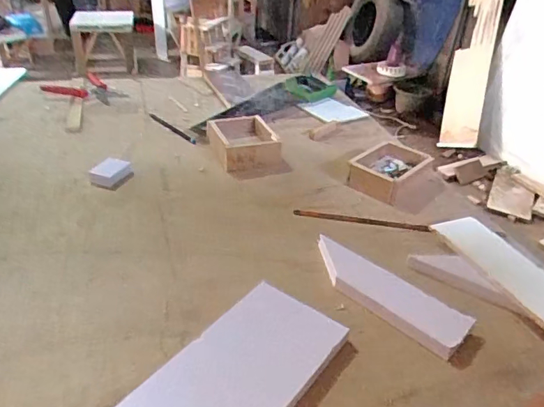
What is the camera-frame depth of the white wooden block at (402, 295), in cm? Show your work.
Opposite edges: (317, 245), (470, 330)
Real size across the line of sight ≈ 21.2 cm
Size in the image = √((470 − 317)² + (330 − 245)²) = 175 px
Focal length ≈ 470 px
Depth = focal length × real size ÷ size in the image = 470 × 21.2 ÷ 175 = 56.9 cm
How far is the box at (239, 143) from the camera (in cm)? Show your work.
Opposite edges: (208, 142), (281, 142)
Real size across the line of sight ≈ 13.7 cm
Size in the image = 281 − 208 = 73 px
Depth = focal length × real size ÷ size in the image = 470 × 13.7 ÷ 73 = 88.2 cm
